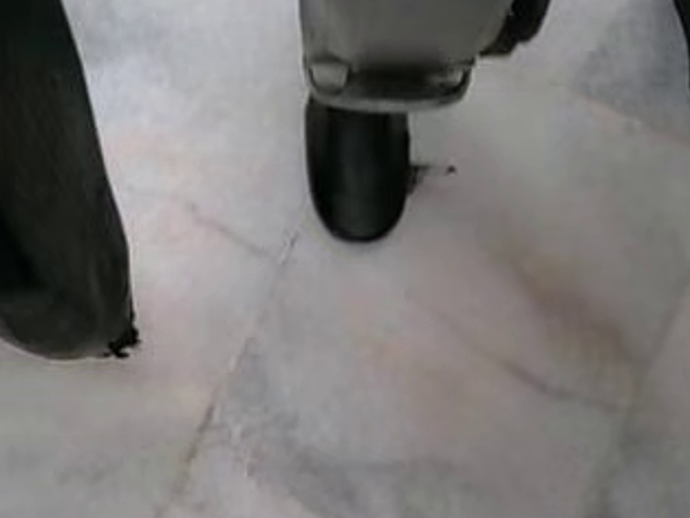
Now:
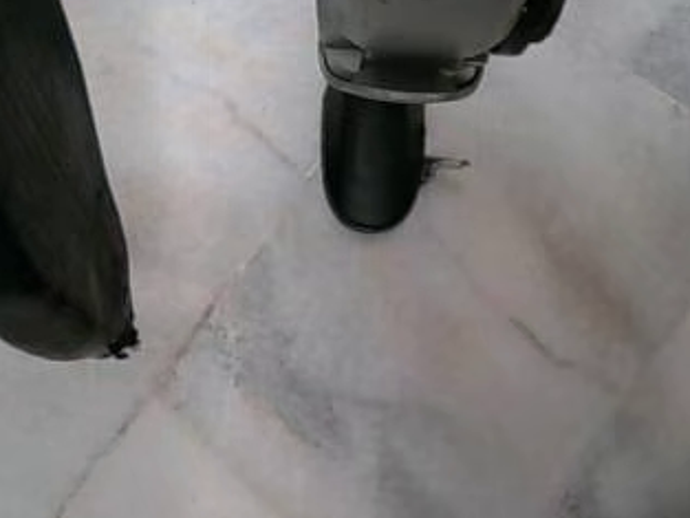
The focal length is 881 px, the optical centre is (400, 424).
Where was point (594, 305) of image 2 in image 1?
[581, 333]
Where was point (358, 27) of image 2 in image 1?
moved
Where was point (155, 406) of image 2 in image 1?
[175, 511]
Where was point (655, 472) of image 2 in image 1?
[668, 482]
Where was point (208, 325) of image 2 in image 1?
[212, 425]
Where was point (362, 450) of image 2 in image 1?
[383, 515]
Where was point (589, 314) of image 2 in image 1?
[578, 342]
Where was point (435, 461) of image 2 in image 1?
[455, 512]
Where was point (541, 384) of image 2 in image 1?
[543, 419]
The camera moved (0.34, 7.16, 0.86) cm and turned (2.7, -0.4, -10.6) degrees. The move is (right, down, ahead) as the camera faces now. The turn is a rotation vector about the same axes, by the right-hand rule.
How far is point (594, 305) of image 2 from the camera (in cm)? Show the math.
Match in image 1: (581, 333)
Lens distortion: small
Without the rotation = (581, 333) rotated by (-2.7, 0.4, 10.6) degrees = (597, 410)
Shift in y = 410 − 305 = 105 px
Pixels from centre = 410 − 424 = -14 px
Depth = (focal length × move down − pixels from centre × move ahead) ÷ shift = (881 × 7.16 − (-14) × 0.86) ÷ 105 = (6307.96 − (-12.04)) ÷ 105 = 6320 ÷ 105 = 60.2 cm
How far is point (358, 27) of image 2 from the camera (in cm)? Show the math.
Match in image 1: it moved, so can't triangulate
Depth by eye ≈ 29.0 cm
